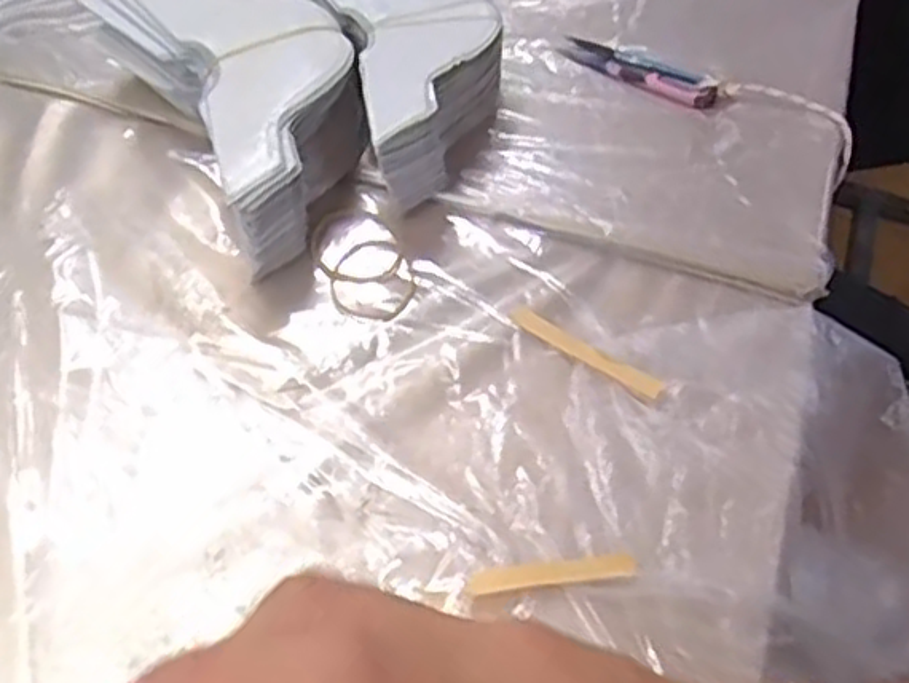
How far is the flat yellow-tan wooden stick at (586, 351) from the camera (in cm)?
47.4
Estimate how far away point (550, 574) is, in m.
0.41
